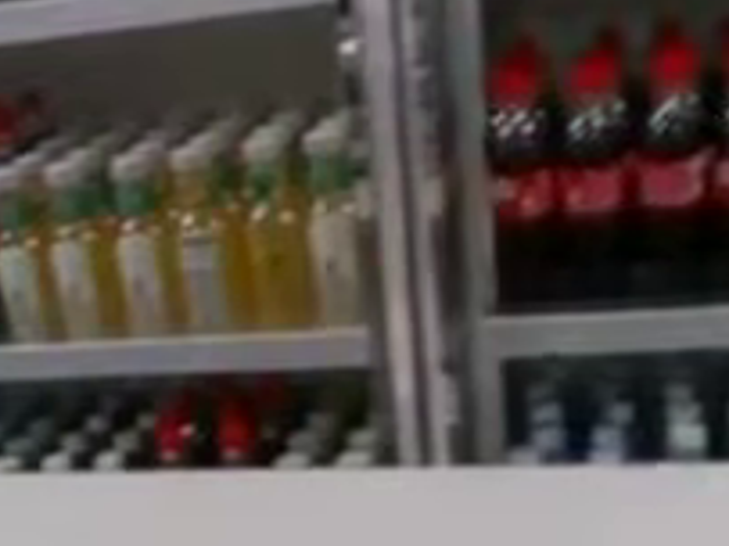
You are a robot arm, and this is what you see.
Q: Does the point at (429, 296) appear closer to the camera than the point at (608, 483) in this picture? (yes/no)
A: no
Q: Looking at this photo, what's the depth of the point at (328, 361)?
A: approx. 1.212 m
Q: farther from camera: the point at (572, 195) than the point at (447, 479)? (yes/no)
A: yes
